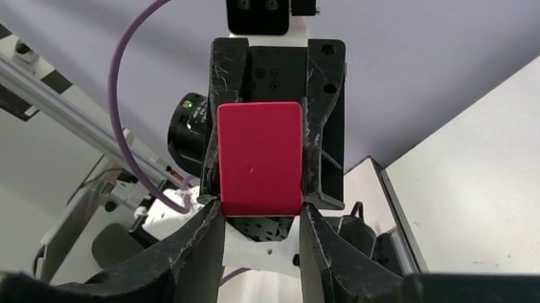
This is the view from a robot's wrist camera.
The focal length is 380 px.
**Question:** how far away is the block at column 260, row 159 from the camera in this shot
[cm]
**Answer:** Roughly 13.4 cm.

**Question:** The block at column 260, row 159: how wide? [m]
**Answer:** About 0.030 m, judging by the image.

